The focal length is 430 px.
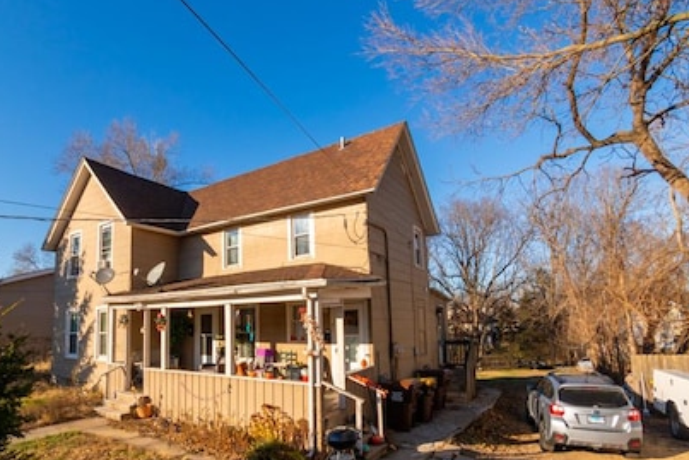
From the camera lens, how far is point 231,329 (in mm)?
9482

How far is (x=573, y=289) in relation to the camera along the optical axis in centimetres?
2322

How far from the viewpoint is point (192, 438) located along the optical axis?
8363 millimetres

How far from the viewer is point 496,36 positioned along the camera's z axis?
27.5 ft

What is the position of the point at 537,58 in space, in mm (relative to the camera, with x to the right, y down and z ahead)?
(2940, -2646, 7985)

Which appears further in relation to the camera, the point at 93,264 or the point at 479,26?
the point at 93,264

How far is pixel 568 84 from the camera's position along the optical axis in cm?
909

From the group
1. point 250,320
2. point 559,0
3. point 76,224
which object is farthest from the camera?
point 76,224

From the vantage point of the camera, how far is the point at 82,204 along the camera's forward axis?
50.5 ft

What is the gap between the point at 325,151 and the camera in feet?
49.7

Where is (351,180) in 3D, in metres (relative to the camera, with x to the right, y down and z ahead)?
(0.05, -1.34, 12.80)

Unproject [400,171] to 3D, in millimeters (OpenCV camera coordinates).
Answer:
(1731, -1875, 15691)

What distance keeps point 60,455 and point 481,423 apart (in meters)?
10.3

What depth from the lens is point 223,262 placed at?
46.1 ft

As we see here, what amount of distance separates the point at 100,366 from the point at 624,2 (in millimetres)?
15911

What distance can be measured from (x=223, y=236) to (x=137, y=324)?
4.22m

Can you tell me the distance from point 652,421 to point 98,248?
18049 mm

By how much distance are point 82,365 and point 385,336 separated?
1096 cm

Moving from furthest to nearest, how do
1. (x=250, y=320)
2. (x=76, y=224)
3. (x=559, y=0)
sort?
(x=76, y=224) → (x=250, y=320) → (x=559, y=0)

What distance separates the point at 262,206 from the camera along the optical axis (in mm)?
13767

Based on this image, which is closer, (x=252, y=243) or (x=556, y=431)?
(x=556, y=431)

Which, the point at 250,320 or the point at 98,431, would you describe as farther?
the point at 250,320

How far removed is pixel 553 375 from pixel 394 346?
397cm
